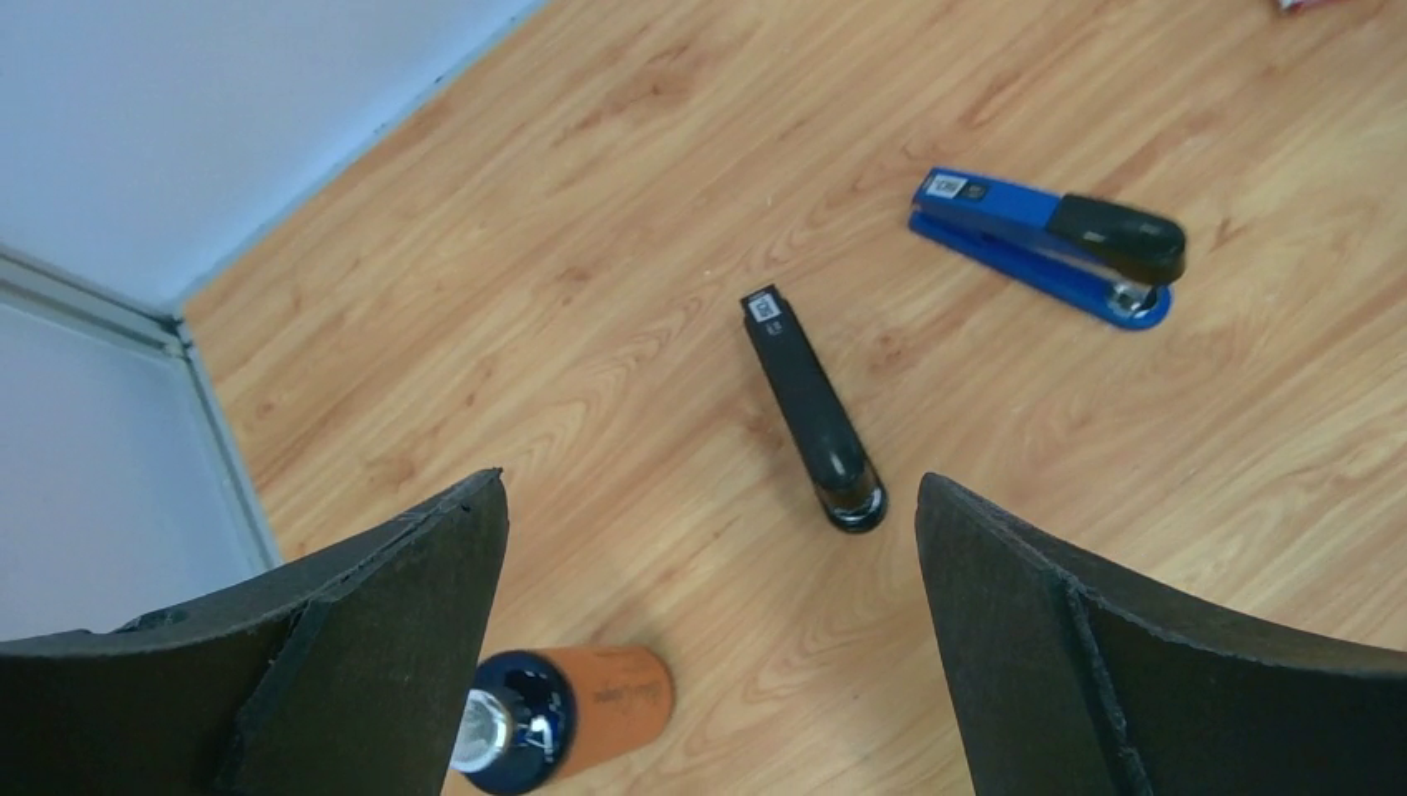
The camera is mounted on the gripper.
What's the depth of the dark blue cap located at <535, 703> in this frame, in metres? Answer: 0.282 metres
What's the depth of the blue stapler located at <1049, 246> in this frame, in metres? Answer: 0.381 metres
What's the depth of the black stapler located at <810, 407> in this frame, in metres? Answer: 0.369 metres
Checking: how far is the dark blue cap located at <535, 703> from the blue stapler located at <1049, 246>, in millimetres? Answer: 336 millimetres
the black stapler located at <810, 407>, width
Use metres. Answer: 0.030 metres
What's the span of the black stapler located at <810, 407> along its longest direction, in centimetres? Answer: 15.2 centimetres
